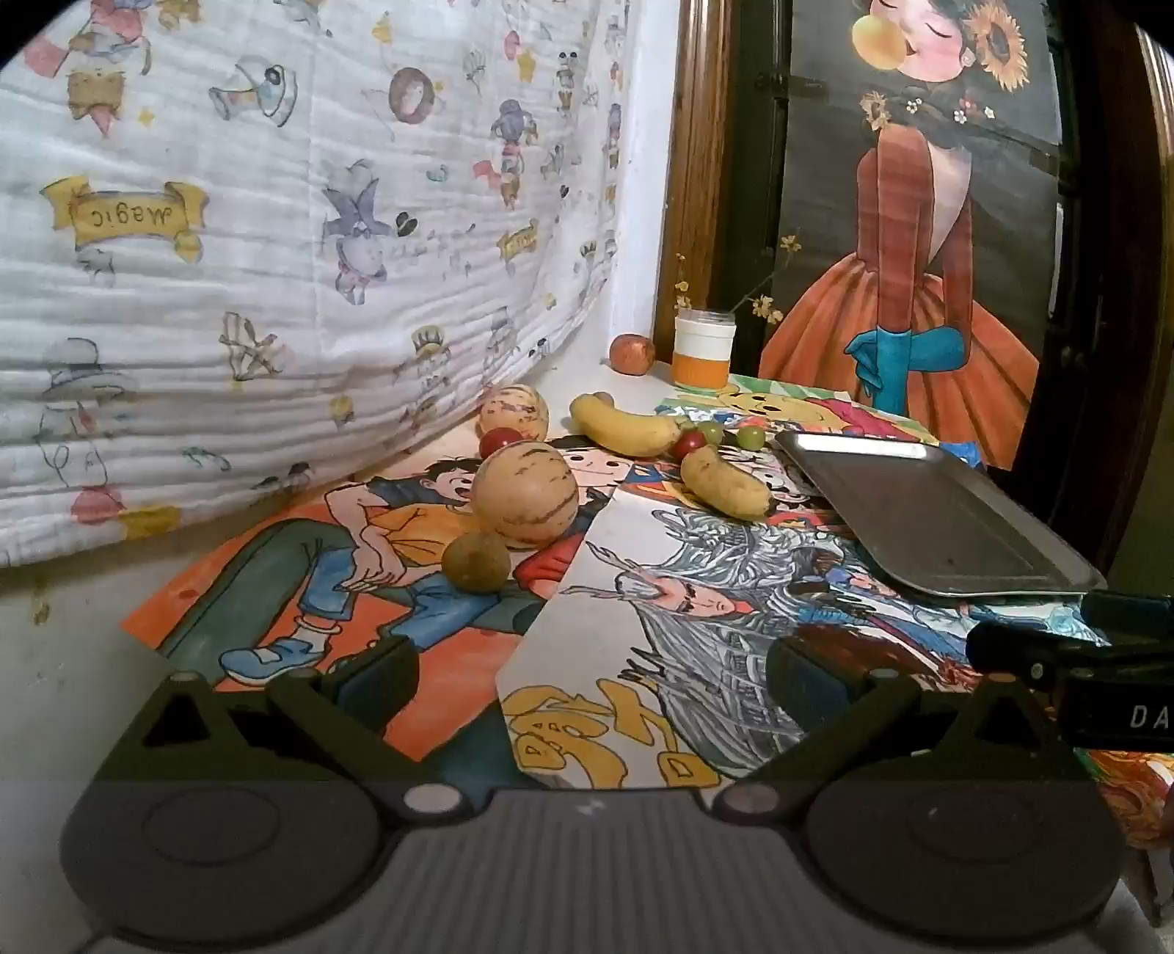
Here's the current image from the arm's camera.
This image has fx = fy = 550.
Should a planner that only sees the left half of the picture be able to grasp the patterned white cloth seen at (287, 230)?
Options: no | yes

yes

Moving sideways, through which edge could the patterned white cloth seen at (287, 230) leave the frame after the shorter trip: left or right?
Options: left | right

left

